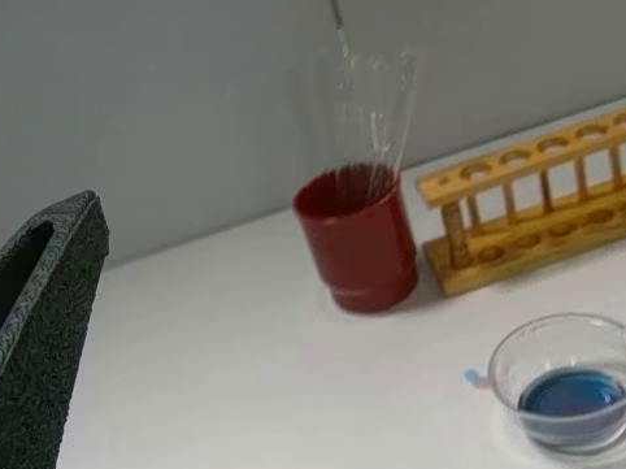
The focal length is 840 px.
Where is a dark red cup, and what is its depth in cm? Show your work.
Location: (355, 225)
Opposite edges: (338, 169), (379, 309)
Size in pixels = sqrt((379 - 338)^2 + (309 - 169)^2) = 146 px
Real size ≈ 11.0 cm
Distance = focal length * real size / size in pixels = 840 * 11.0 / 146 = 63.3 cm
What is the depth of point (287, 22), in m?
0.72
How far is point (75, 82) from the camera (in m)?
0.71
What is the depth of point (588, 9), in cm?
76.0
